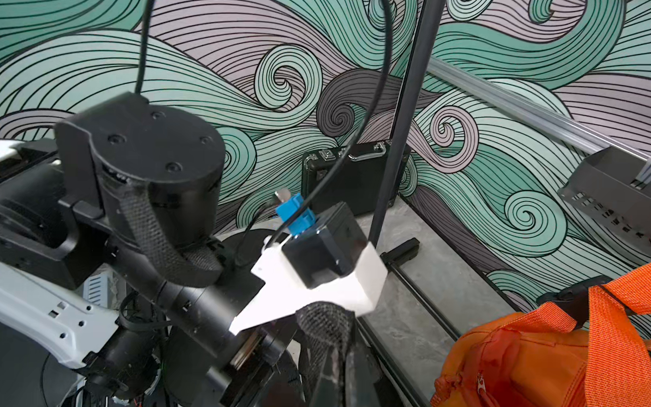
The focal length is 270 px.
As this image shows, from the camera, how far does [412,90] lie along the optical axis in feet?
1.23

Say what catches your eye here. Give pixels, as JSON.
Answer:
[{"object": "black mesh strap", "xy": [325, 319]}]

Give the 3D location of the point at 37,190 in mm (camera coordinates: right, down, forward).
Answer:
(-177, -7, 175)

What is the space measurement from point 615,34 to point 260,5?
61.2 centimetres

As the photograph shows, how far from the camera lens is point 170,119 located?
16.0 centimetres

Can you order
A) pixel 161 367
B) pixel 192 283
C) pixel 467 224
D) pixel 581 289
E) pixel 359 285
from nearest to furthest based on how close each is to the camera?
pixel 359 285 < pixel 192 283 < pixel 581 289 < pixel 161 367 < pixel 467 224

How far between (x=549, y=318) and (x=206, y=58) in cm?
63.7

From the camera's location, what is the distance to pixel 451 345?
555 millimetres

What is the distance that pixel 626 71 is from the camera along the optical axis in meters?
0.41

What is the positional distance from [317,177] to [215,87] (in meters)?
0.27

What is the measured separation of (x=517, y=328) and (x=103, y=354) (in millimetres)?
518

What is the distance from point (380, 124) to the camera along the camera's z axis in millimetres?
848

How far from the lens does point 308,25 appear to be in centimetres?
57.6

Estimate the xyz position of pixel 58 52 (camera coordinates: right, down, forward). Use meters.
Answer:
(-0.397, -0.209, 0.425)

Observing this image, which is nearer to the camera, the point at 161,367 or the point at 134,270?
the point at 134,270

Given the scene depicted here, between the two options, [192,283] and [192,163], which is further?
[192,283]

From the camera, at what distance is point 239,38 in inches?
20.88

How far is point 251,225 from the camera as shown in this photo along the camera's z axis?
0.78 meters
